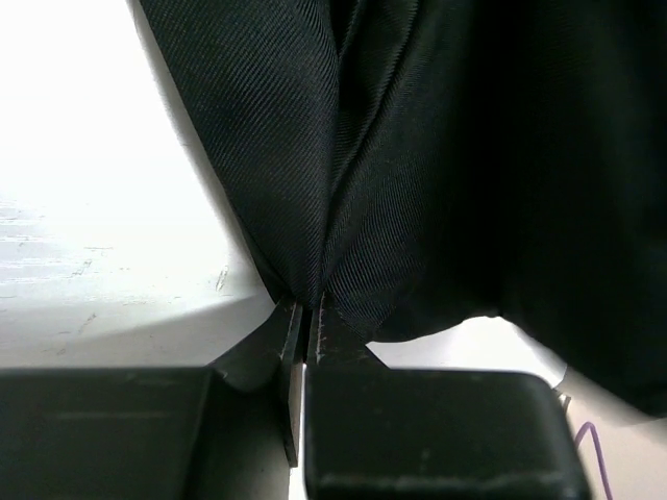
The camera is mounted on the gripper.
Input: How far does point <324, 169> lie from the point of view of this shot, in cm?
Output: 12.0 centimeters.
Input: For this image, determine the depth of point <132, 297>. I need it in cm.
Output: 11.3 centimeters.
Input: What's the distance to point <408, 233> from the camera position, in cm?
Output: 15.5 centimeters.
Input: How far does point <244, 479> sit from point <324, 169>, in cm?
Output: 8.5 centimeters.
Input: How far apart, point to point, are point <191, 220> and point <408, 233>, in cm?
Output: 7.9 centimeters.
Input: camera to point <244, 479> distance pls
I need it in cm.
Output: 6.0 centimeters.
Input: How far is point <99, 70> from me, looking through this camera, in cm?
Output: 9.2 centimeters.
